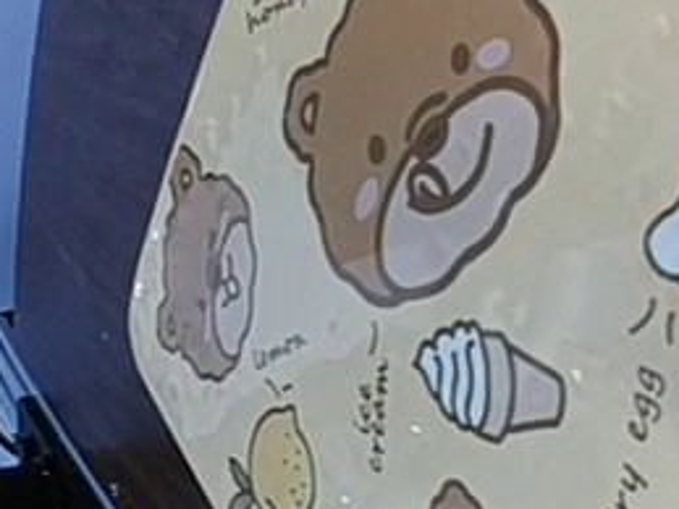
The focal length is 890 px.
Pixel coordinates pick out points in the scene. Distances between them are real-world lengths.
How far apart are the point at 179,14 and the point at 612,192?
0.322 m

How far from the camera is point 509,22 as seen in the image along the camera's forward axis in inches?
5.91

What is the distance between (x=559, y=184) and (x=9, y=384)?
2.152 ft

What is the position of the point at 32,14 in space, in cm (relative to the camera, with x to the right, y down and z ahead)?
(-24.5, -19.1, 66.5)

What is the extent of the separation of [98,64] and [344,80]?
0.349 m

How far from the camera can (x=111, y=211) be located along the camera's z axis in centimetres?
48.6

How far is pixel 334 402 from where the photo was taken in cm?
19.7

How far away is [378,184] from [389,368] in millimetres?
38

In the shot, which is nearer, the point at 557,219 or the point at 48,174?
the point at 557,219

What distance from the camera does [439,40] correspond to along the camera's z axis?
0.166 m

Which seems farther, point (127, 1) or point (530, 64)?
point (127, 1)

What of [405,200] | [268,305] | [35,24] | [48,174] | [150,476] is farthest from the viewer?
[35,24]

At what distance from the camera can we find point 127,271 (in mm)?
468

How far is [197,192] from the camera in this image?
247 mm

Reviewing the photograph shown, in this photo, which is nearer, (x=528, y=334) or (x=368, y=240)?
(x=528, y=334)

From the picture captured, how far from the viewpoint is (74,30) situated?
542 millimetres

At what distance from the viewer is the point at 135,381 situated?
0.472 meters

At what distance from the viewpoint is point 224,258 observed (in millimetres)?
237

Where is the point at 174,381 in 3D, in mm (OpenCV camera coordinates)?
(-49, 37, 260)

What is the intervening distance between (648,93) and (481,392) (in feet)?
0.205

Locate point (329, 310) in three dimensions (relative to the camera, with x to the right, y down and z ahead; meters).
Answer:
(-0.002, 0.013, 0.198)

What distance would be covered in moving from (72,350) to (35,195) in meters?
0.127

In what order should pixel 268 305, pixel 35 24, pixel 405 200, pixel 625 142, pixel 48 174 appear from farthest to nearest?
pixel 35 24, pixel 48 174, pixel 268 305, pixel 405 200, pixel 625 142
